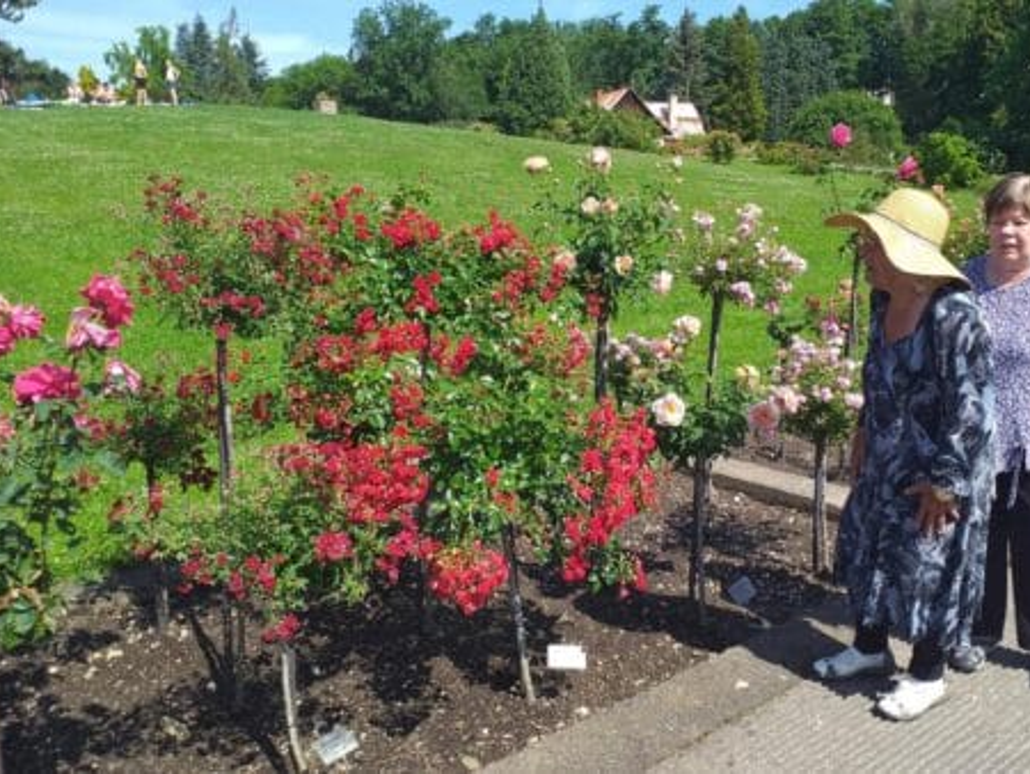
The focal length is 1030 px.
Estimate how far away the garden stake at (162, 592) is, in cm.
363.8
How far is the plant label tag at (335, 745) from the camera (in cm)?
293.2
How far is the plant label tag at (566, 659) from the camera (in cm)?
335.4
